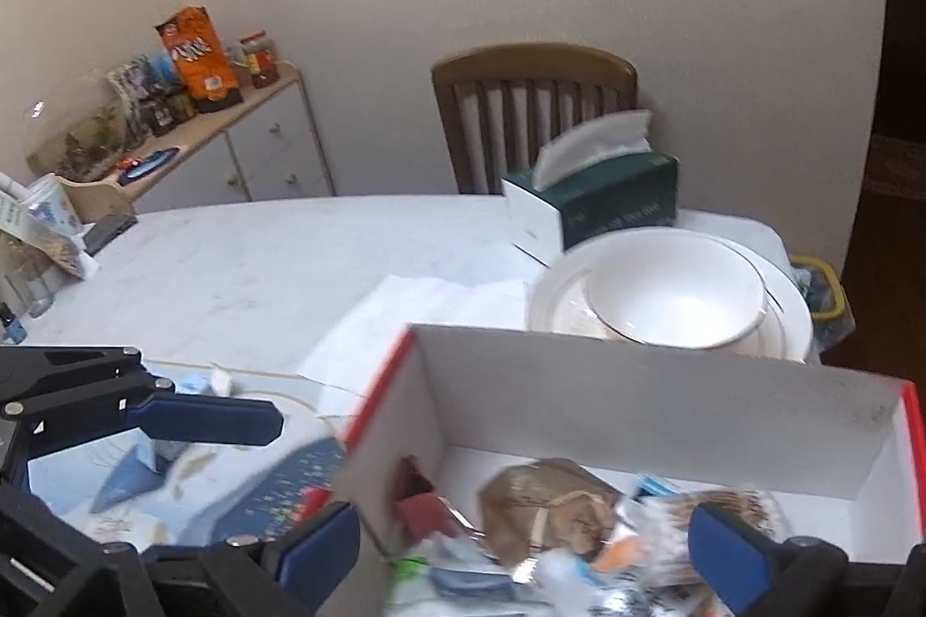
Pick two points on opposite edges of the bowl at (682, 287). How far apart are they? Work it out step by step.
True size ~ 11.4 cm
Edges: (587, 278), (765, 298)
Apparent size = sqrt((765 - 587)**2 + (298 - 278)**2) = 179 px
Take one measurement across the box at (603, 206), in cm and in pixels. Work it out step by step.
True size ~ 16.1 cm
Edges: (509, 222), (676, 194)
Apparent size = sqrt((676 - 509)**2 + (222 - 194)**2) = 169 px
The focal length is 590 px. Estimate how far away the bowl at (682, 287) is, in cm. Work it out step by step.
Distance from the camera = focal length * true size / apparent size = 590 * 11.4 / 179 = 37.6 cm
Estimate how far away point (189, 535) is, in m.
0.360
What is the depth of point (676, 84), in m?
1.059
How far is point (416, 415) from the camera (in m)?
0.343
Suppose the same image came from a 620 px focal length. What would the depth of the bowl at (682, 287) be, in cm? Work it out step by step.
Distance from the camera = focal length * true size / apparent size = 620 * 11.4 / 179 = 39.5 cm
